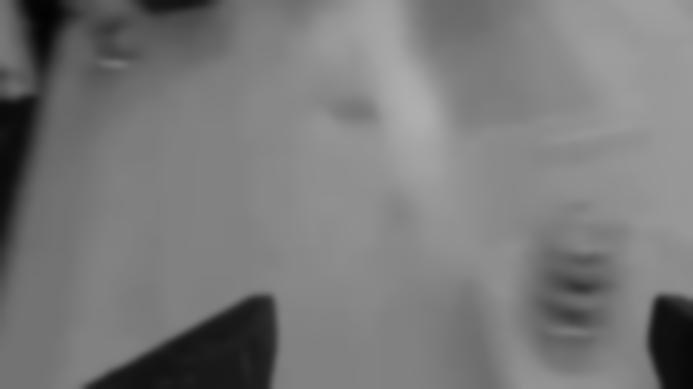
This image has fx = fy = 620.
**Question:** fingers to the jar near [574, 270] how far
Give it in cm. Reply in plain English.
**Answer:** Estimated at 18.0 centimetres.

